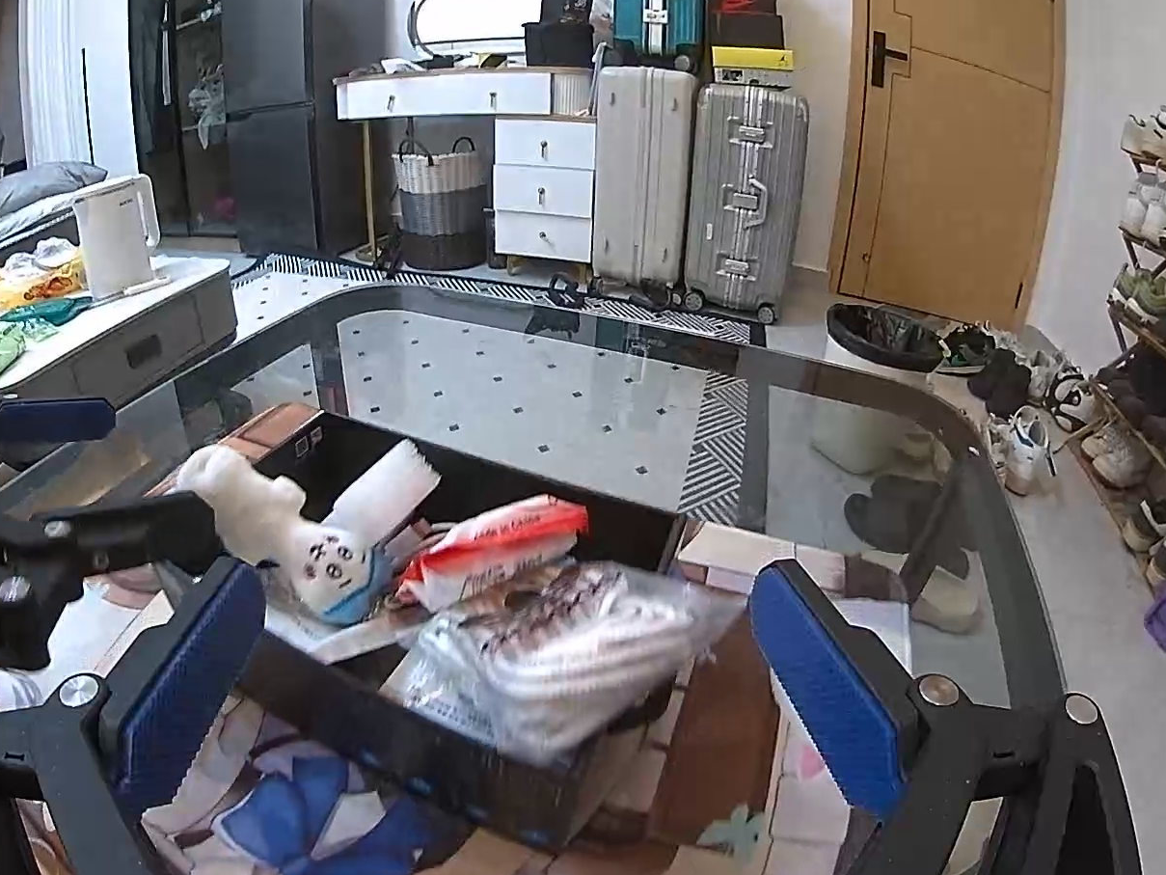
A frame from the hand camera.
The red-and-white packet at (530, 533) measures 0.023 m across.
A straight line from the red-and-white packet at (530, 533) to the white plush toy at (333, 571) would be 0.077 m long.
